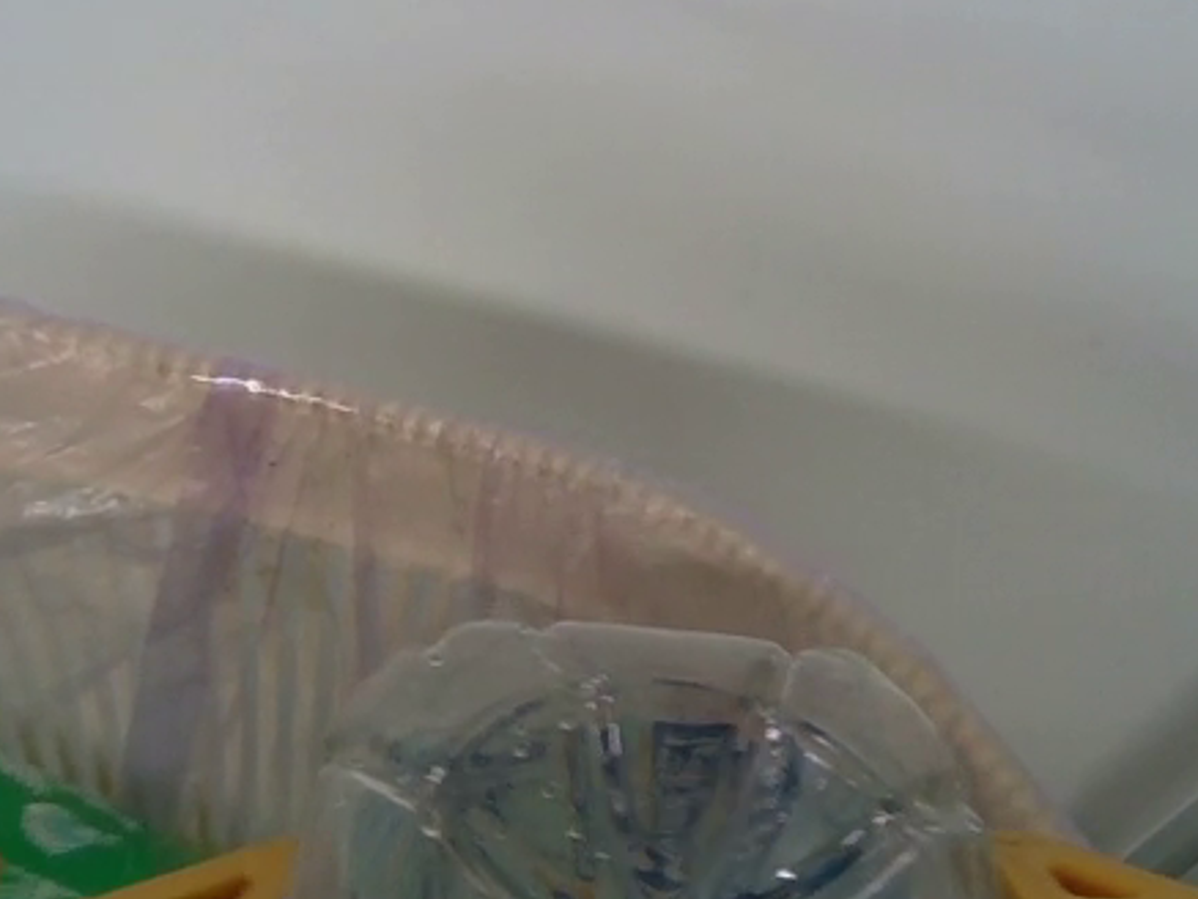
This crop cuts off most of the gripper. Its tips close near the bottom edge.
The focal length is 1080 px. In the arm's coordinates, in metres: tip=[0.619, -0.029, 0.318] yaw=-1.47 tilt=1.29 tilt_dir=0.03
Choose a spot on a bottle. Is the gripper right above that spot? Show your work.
Bottle: at (642, 897)
Where the gripper would land: (648, 892)
Error right in the image: about -0.004 m
Error up in the image: about -0.008 m
Image right, in the arm's axes = (cos(yaw), sin(yaw)) = (cos(-1.47), sin(-1.47)) = (0.101, -0.995)
Image up, in the arm's axes = (-sin(yaw), cos(yaw)) = (0.995, 0.101)
Move = error right * image right + error up * image up = -0.004 * (0.101, -0.995) + (-0.008) * (0.995, 0.101) = (-0.008, 0.003) m
Goal = tip + move = (0.619, -0.029) + (-0.008, 0.003) = (0.611, -0.026) m
Length of the move = sqrt((-0.008)^2 + 0.003^2) = 0.009 m
Lined up (within 0.02 m)? 0.009 < 0.02, so yes
